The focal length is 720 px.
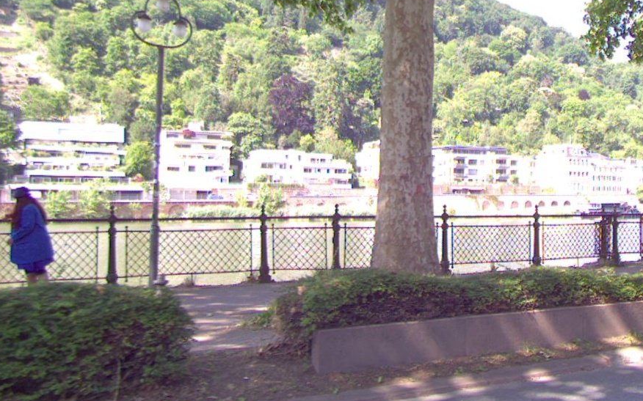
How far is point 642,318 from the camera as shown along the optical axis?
7.73 meters

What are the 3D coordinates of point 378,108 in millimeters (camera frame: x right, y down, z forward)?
(735, -1130, 9117)

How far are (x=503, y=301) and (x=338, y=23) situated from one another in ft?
37.2

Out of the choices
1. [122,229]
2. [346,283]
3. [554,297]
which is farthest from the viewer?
[122,229]

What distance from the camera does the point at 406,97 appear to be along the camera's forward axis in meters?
8.99

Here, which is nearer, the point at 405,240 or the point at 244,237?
the point at 405,240

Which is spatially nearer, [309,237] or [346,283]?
[346,283]

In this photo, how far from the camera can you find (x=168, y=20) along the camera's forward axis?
9.36 meters

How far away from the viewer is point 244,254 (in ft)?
41.9

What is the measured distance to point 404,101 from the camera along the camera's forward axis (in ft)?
29.5

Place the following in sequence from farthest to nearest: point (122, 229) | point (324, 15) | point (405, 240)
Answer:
point (324, 15)
point (122, 229)
point (405, 240)

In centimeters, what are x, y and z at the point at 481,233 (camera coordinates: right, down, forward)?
(317, 62, 1403)

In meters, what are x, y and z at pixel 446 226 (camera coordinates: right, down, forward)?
(2.40, 0.48, 13.69)

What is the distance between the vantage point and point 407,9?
9.07 meters

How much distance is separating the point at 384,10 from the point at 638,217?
426 inches

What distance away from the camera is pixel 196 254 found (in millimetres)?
12266

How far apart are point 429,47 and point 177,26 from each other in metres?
3.25

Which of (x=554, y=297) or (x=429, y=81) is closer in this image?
(x=554, y=297)

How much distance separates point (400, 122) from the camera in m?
8.93

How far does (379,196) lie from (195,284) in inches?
159

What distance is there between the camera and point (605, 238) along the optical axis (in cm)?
1574

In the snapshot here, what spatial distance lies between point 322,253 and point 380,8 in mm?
4760

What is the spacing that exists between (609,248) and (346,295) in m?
10.9
